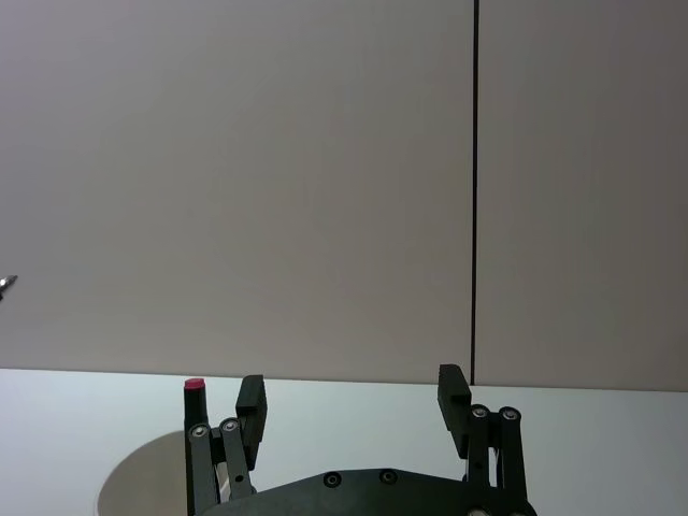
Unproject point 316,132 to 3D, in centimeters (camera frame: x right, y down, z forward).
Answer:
(-2.5, -12.6, 42.3)

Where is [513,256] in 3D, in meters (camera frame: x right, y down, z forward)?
(0.178, -0.002, 0.437)

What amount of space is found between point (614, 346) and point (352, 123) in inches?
14.46

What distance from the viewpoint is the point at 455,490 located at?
0.103 metres

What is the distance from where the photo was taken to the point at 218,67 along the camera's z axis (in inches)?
16.32

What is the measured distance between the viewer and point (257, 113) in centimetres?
42.6

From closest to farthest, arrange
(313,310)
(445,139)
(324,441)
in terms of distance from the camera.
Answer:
(445,139) → (324,441) → (313,310)

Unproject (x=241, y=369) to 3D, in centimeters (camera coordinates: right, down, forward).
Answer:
(-13.1, 14.5, 55.5)

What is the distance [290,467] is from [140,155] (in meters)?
0.368

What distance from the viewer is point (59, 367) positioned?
23.89 inches

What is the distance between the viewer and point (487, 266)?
446 millimetres

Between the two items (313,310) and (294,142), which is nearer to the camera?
(294,142)

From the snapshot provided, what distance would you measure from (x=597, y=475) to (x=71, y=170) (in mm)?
632

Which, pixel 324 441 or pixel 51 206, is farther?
pixel 51 206

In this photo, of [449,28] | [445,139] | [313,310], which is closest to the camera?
[449,28]

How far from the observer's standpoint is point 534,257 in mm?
433

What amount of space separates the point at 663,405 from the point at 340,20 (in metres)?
0.511

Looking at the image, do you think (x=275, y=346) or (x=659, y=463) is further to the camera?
(x=275, y=346)

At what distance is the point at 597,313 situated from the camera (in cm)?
44.3

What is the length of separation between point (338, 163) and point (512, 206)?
0.179 m

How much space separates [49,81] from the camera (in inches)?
17.65

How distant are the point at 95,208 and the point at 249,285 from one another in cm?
20.6

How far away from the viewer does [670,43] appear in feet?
1.122
